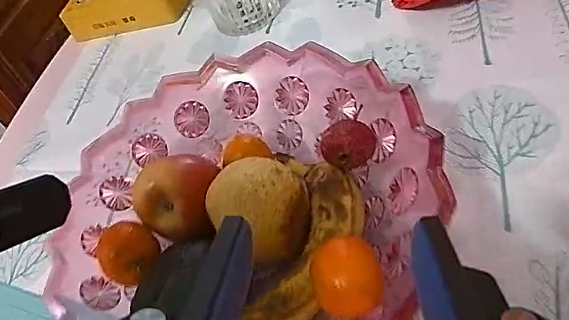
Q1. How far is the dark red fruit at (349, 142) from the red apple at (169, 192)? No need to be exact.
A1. Best guess: 123mm.

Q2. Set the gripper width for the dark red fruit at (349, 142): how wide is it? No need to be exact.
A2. Looks like 34mm.

